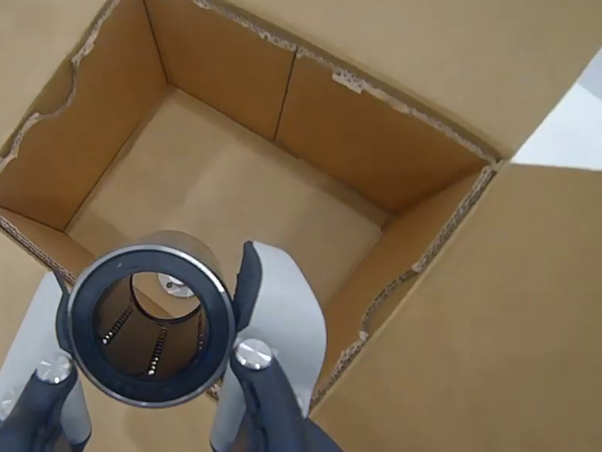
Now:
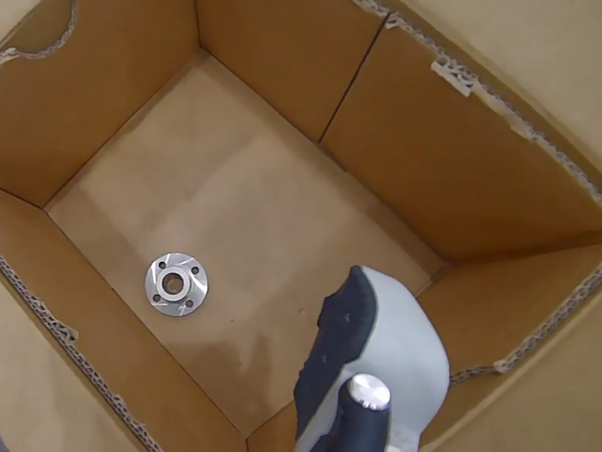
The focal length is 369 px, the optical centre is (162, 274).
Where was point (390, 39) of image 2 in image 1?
[301, 64]
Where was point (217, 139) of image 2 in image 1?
[194, 152]
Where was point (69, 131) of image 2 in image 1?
[78, 166]
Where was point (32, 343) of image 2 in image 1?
hidden
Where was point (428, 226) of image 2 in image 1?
[369, 189]
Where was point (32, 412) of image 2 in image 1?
hidden
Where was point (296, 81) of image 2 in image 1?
[246, 98]
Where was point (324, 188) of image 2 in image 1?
[285, 175]
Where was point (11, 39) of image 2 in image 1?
[35, 107]
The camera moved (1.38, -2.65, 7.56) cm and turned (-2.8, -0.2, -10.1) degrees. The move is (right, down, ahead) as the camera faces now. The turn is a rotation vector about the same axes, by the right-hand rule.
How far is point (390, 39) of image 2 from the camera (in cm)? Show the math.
Match in image 1: (301, 64)
Lens distortion: too large to triangulate
Estimated depth ≈ 17.4 cm
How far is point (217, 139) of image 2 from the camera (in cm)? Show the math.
Match in image 1: (194, 152)
Lens distortion: small
With the camera's turn undone = (194, 152) rotated by (2.8, 0.2, 10.1) degrees = (219, 140)
Shift in x = 219 − 217 = 2 px, too small to triangulate
Estimated depth ≈ 33.2 cm
